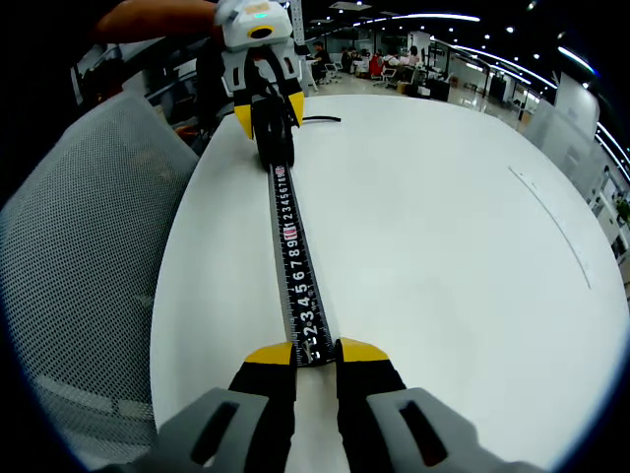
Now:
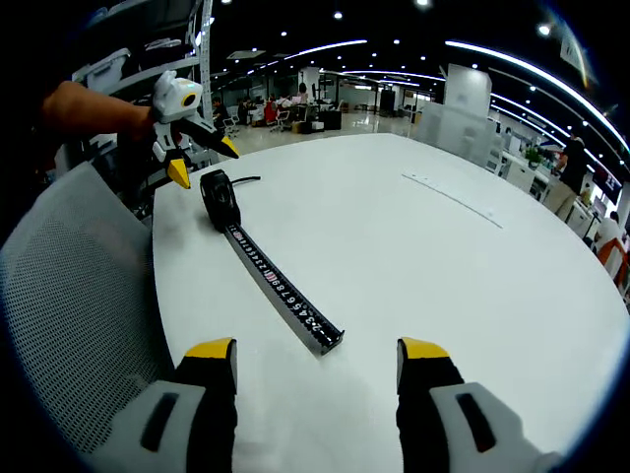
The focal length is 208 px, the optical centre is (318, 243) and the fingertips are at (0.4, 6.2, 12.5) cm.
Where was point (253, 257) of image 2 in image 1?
[282, 202]
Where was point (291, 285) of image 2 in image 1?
[308, 254]
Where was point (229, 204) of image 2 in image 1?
[281, 138]
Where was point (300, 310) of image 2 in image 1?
[302, 296]
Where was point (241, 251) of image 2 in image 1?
[273, 193]
